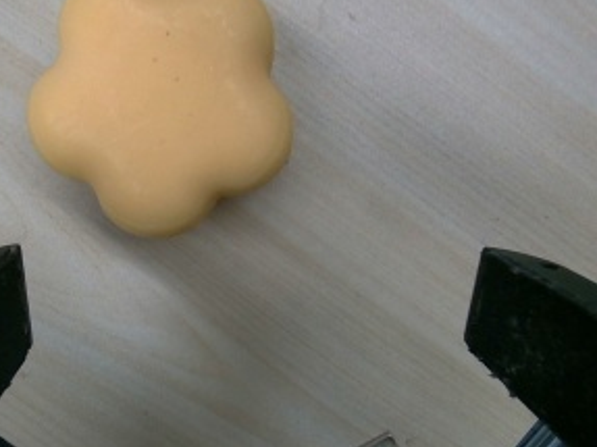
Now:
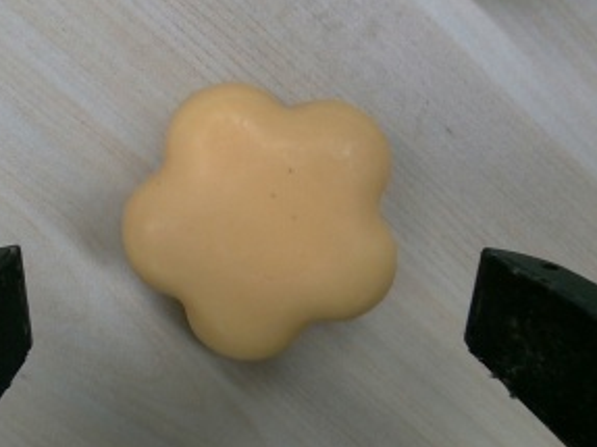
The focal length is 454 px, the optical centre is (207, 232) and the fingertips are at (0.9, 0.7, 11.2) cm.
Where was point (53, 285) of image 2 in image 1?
out of view
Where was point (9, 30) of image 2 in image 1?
out of view
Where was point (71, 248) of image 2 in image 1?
[4, 171]
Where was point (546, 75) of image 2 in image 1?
out of view
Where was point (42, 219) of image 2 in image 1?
out of view
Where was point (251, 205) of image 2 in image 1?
[135, 71]
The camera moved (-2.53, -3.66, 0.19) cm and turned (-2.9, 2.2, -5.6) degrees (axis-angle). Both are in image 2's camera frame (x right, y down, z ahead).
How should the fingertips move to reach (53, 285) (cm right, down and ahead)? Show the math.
Match in image 1: out of view, so can't triangulate
Depth: about 13.6 cm
Right of the camera = (x - centre x) * depth / focal length = (53 - 207) * 13.6 / 454 = -4.6 cm
Down from the camera = (y - centre y) * depth / focal length = (285 - 232) * 13.6 / 454 = 1.6 cm
Offset = (right, down, depth) - fingertips = (-4.6, 1.6, 13.6) - (0.9, 0.7, 11.2) = (-5.5, 0.9, 2.4) cm
If I closed now, would that point be between the fingertips? no
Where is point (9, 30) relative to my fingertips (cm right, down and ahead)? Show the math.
Match in image 1: out of view, so can't triangulate
Depth: about 12.4 cm
Right of the camera = (x - centre x) * depth / focal length = (9 - 207) * 12.4 / 454 = -5.4 cm
Down from the camera = (y - centre y) * depth / focal length = (30 - 232) * 12.4 / 454 = -5.5 cm
Offset = (right, down, depth) - fingertips = (-5.4, -5.5, 12.4) - (0.9, 0.7, 11.2) = (-6.3, -6.2, 1.2) cm
If I closed now, would that point be between the fingertips? no
